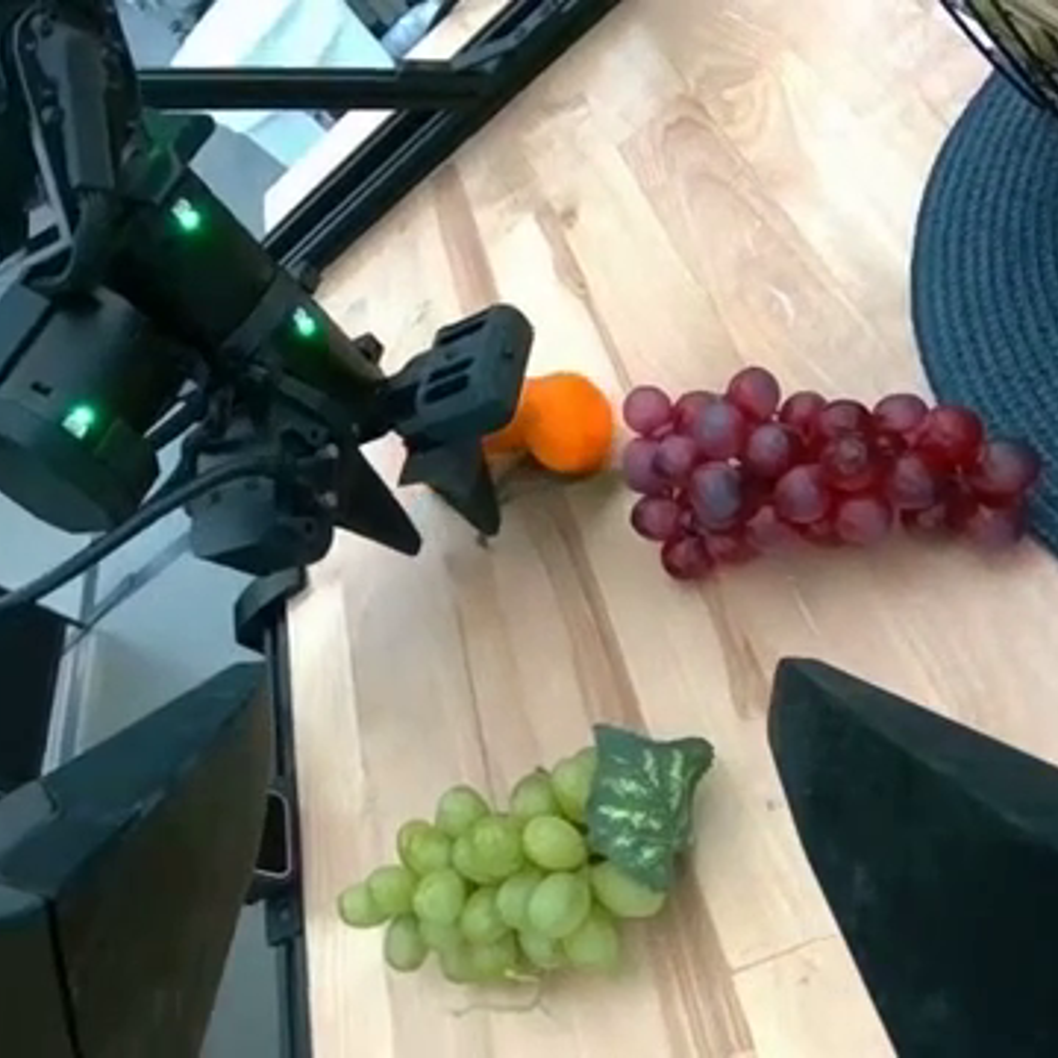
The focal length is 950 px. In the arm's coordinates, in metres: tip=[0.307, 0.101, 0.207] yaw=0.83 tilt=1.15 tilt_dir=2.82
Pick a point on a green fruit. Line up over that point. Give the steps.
Green fruit: at (636, 900)
Spot straight below the gripper: (1049, 977)
Offset right in the picture ≈ -0.098 m
Offset up in the picture ≈ 0.031 m
Picture right, in the arm's axes = (cos(yaw), sin(yaw)) = (cos(0.83), sin(0.83)) = (0.675, 0.738)
Picture up, in the arm's axes = (-sin(yaw), cos(yaw)) = (-0.738, 0.675)
Move = offset right × picture right + offset up × picture up = -0.098 × (0.675, 0.738) + 0.031 × (-0.738, 0.675) = (-0.089, -0.051) m
Target = tip + move = (0.307, 0.101) + (-0.089, -0.051) = (0.218, 0.050) m
Length of the move = √((-0.089)² + (-0.051)²) = 0.103 m
Lined up before the move (within 0.02 m)? 0.103 ≥ 0.02, so no
